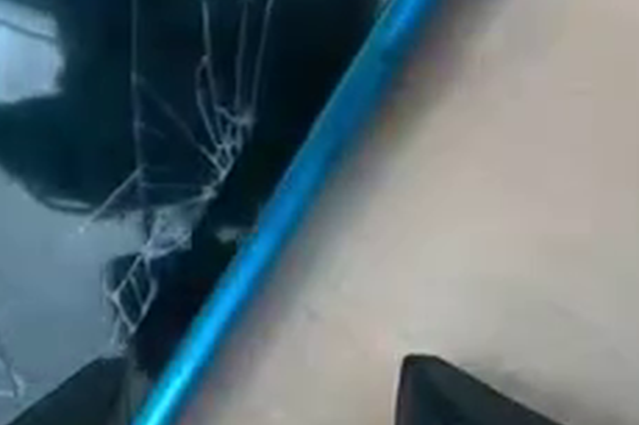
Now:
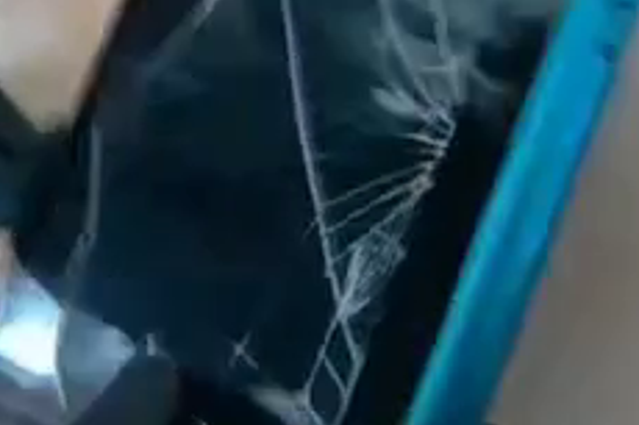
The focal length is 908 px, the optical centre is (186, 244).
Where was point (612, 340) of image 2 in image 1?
[427, 99]
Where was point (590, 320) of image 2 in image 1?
[407, 87]
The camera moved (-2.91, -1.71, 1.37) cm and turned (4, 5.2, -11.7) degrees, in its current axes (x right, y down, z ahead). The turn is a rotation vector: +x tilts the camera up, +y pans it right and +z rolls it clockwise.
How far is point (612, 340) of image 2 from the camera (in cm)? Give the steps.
Match in image 1: (427, 99)
Lens distortion: small
Corrected for the turn = (427, 99) rotated by (-4, -5.2, 11.7) degrees = (357, 207)
Disparity in x = 357 - 612 = -255 px
Pixels from centre = 357 - 186 = 171 px
Depth = (focal length * move right - pixels from centre * move ahead) / disparity = (908 * (-2.91) - 171 * 1.37) / (-255) = (-2642.28 - 234.27) / (-255) = -2876.55 / (-255) = 11.3 cm
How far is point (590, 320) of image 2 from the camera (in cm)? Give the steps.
Match in image 1: (407, 87)
Lens distortion: small
Corrected for the turn = (407, 87) rotated by (-4, -5.2, 11.7) degrees = (340, 192)
Disparity in x = 340 - 590 = -250 px
Pixels from centre = 340 - 186 = 154 px
Depth = (focal length * move right - pixels from centre * move ahead) / disparity = (908 * (-2.91) - 154 * 1.37) / (-250) = (-2642.28 - 210.98) / (-250) = -2853.26 / (-250) = 11.4 cm
